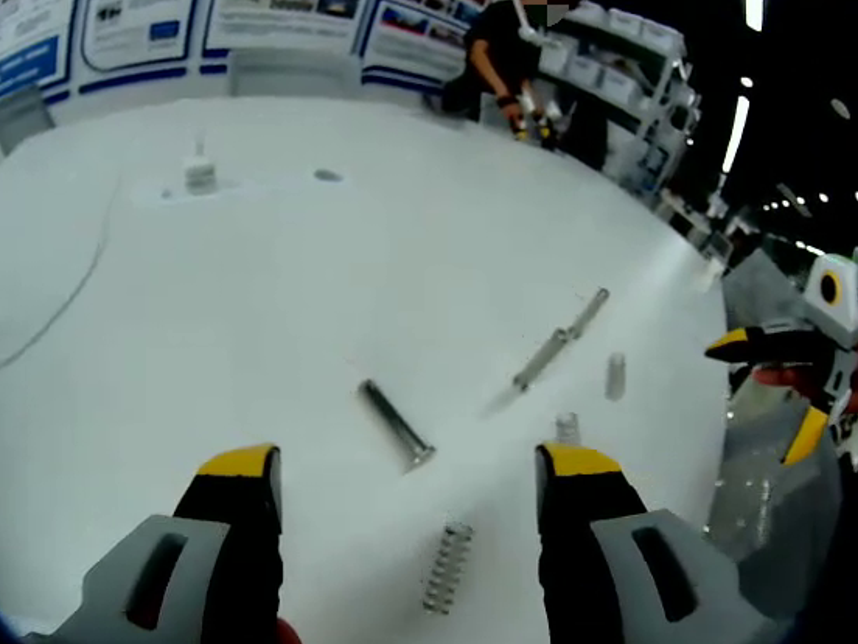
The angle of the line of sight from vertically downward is 48 degrees.
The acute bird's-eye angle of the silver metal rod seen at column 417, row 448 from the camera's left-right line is 42 degrees.
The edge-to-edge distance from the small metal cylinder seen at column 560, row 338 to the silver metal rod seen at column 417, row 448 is 91 mm.
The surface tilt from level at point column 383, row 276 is 0 degrees.
